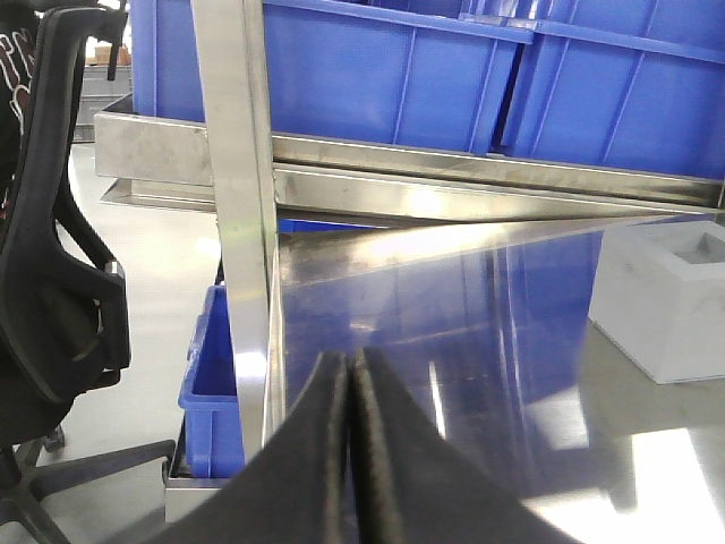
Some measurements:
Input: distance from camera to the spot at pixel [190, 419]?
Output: I'd estimate 82.0 cm.
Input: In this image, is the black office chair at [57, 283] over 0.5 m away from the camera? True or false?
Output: true
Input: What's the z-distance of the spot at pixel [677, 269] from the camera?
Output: Maybe 36.4 cm.
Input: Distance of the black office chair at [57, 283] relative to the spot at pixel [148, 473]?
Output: About 55.4 cm, straight-line.
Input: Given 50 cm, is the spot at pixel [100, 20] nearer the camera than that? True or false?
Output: false
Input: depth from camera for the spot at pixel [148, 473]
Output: It's 125.5 cm away.
